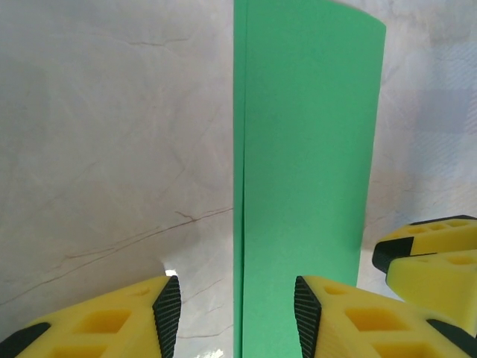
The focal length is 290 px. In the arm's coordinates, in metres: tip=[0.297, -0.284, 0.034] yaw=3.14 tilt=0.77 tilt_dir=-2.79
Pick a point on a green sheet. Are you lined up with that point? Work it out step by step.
Green sheet: pixel (308, 56)
Spot straight below the gripper: (205, 271)
Offset right in the image ≈ 0.051 m
Offset up in the image ≈ 0.078 m
Image right, in the arm's axes = (cos(yaw), sin(yaw)) = (cos(3.14), sin(3.14)) = (-1.000, 0.002)
Image up, in the arm's axes = (-sin(yaw), cos(yaw)) = (-0.002, -1.000)
Move = offset right × image right + offset up × image up = 0.051 × (-1.000, 0.002) + 0.078 × (-0.002, -1.000) = (-0.051, -0.078) m
Goal = tip + move = (0.297, -0.284) + (-0.051, -0.078) = (0.246, -0.362) m
Length of the move = √((-0.051)² + (-0.078)²) = 0.093 m
Lined up (within 0.02 m)? 0.093 ≥ 0.02, so no
